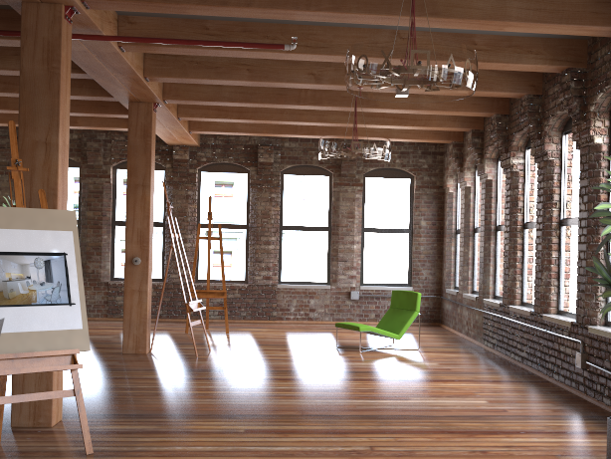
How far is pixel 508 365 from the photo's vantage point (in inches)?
407

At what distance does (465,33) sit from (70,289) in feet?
14.4

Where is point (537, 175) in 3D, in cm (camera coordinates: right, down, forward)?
(266, -62, 991)

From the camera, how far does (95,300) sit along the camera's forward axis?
51.7 ft

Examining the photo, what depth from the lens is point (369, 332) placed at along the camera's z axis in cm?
1166

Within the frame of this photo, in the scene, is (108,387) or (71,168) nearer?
(108,387)

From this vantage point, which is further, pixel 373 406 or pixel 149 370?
pixel 149 370

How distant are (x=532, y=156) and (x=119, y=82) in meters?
4.68

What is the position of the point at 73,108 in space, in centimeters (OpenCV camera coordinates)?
(-317, -166, 1247)

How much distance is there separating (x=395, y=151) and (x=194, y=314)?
15.1ft

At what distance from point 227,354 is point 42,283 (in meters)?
5.40

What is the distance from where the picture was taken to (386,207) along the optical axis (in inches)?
634

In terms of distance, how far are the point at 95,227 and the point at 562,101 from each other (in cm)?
943

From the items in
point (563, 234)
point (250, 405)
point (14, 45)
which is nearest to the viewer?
point (250, 405)

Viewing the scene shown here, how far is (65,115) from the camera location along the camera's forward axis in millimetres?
6755

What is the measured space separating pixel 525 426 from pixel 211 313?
31.8ft

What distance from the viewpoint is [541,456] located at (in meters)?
5.73

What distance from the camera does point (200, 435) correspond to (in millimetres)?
6321

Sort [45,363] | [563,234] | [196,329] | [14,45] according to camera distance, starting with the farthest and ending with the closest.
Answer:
[196,329] → [563,234] → [14,45] → [45,363]

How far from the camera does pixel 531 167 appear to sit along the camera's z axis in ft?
35.5

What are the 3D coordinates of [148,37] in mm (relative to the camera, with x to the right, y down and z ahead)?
(-1285, -1585, 7464)

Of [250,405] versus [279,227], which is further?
[279,227]

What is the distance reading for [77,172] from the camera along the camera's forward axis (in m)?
16.0
